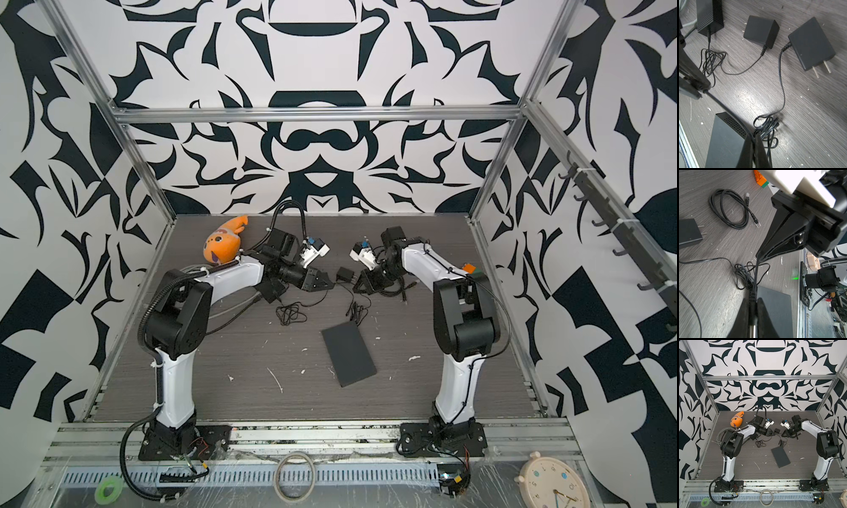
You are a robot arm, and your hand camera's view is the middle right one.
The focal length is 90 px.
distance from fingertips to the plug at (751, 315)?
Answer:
0.02 metres.
